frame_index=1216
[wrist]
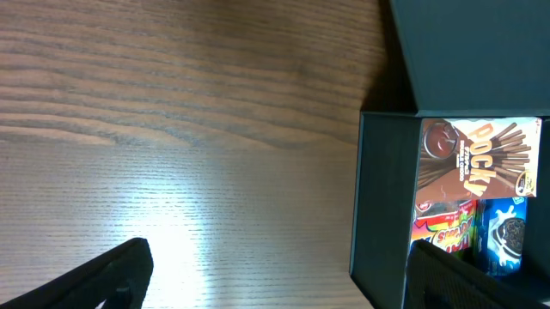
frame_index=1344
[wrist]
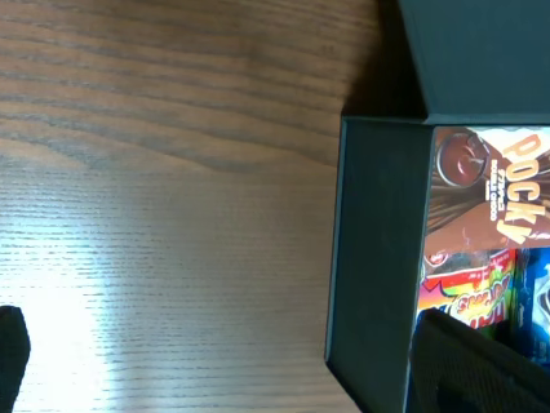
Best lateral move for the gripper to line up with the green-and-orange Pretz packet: right.
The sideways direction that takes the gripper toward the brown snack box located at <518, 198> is right.
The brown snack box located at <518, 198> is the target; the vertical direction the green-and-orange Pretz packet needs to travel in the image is up.
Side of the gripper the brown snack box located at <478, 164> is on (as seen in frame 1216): right
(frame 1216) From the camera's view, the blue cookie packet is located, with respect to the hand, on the right.
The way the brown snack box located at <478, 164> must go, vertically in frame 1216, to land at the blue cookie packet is down.
